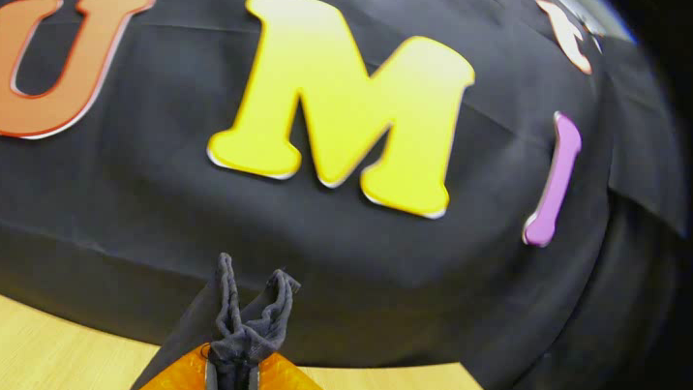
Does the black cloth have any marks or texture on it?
Faint creases and folds
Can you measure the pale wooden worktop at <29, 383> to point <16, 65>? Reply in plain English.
distance from the pale wooden worktop at <29, 383> to point <16, 65> is roughly 59.0 cm
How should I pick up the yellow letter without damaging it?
Grip it gently by its edges so it doesn't bend or get dented.
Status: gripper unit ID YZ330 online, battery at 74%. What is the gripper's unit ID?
The gripper's unit ID is YZ330.
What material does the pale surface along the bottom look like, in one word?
Wood
